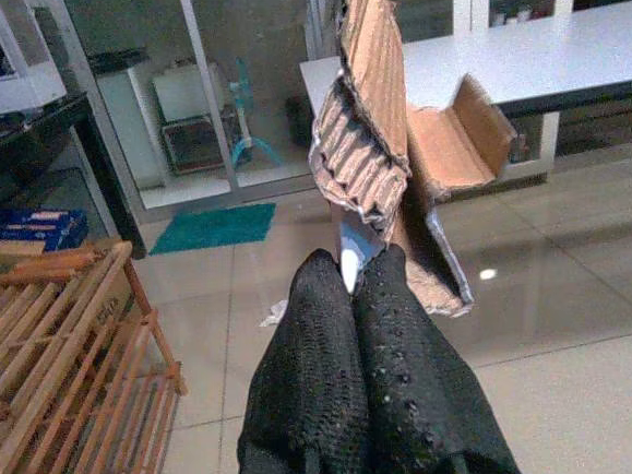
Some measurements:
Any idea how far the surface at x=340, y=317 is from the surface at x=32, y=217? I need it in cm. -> 127.6 cm
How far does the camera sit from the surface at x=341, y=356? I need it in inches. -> 2.5 in
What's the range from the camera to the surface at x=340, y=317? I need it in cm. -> 7.0 cm
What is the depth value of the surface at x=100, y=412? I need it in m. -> 0.792 m
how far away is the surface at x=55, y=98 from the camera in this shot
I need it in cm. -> 128.1 cm
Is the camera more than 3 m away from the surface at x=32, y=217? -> no
